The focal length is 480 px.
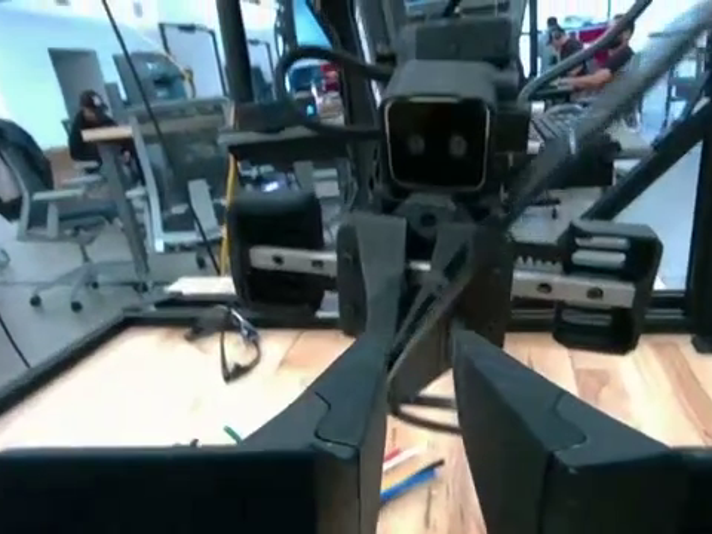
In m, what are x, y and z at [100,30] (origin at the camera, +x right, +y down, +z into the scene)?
(-2.032, -1.886, 3.931)

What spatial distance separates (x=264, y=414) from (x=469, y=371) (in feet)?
1.345

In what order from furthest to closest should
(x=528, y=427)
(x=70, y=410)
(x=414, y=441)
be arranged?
(x=70, y=410) > (x=414, y=441) > (x=528, y=427)

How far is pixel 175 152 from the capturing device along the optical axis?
2.239 metres

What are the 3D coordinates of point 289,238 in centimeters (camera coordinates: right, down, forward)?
(-3.3, -1.4, 24.3)

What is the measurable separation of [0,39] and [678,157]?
450.2 cm

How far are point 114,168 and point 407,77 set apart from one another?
2639 millimetres

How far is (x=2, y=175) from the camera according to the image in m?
2.671

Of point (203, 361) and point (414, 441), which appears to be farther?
point (203, 361)

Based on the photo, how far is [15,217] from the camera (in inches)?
106.44

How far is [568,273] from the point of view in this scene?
0.215m

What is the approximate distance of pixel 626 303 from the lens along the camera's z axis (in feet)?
0.669

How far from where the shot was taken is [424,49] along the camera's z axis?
234 mm

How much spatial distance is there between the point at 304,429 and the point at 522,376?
39mm

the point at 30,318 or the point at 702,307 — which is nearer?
the point at 702,307

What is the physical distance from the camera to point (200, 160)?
2266 millimetres

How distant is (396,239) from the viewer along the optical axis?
8.22 inches
